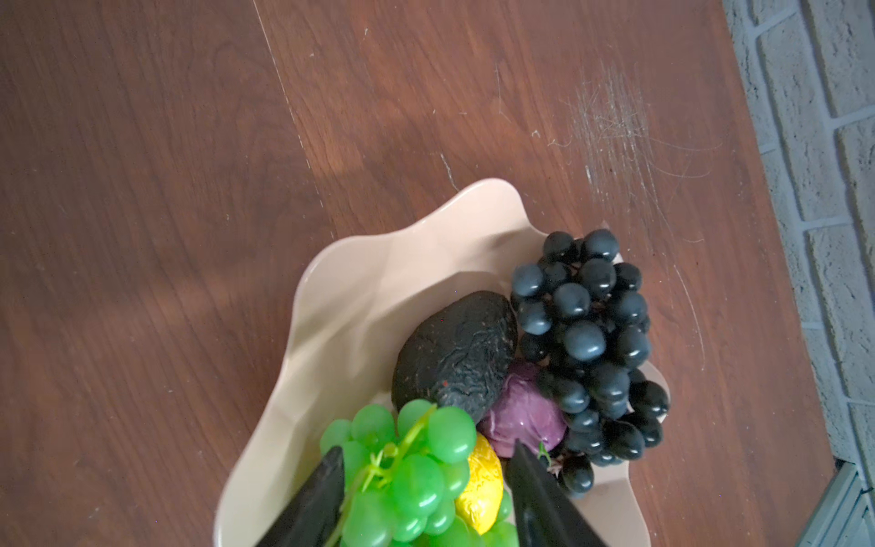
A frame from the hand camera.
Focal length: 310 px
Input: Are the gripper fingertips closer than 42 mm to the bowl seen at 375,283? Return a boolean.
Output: False
